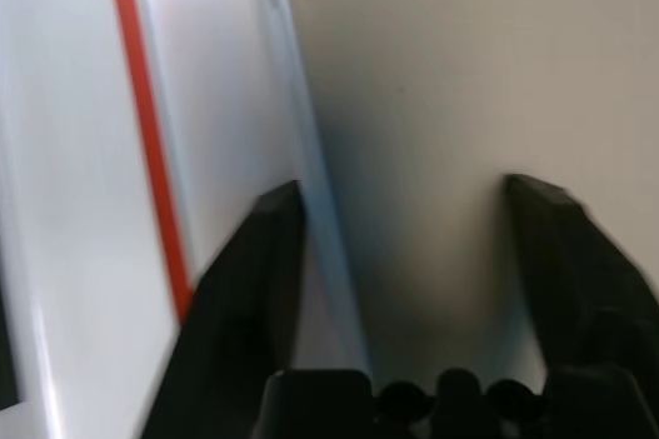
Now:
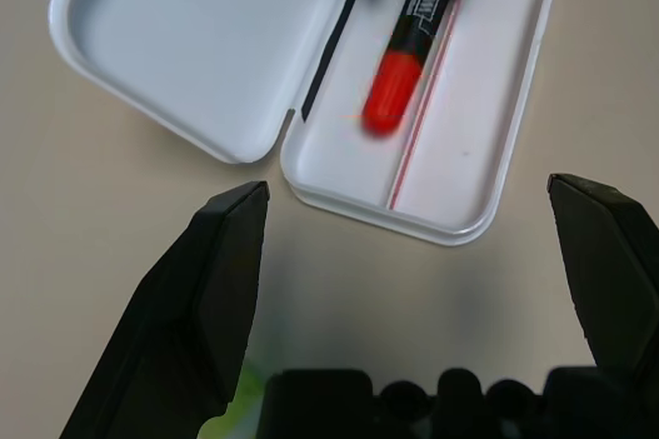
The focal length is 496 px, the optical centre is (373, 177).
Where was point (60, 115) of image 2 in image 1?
out of view
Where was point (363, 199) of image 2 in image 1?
out of view
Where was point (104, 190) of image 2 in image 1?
out of view
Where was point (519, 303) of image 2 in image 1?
out of view
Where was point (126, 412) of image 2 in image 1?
on the gripper
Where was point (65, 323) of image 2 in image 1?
out of view
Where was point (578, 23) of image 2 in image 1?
out of view
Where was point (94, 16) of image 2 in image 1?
out of view
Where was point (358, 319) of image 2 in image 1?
out of view
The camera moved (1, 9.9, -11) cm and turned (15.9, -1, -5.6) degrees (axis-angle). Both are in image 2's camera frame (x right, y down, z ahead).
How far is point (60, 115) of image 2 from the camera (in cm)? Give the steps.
In image 1: out of view, so can't triangulate
Depth ≈ 21.8 cm
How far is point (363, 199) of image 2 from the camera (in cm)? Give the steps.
In image 1: out of view, so can't triangulate
Depth ≈ 19.5 cm
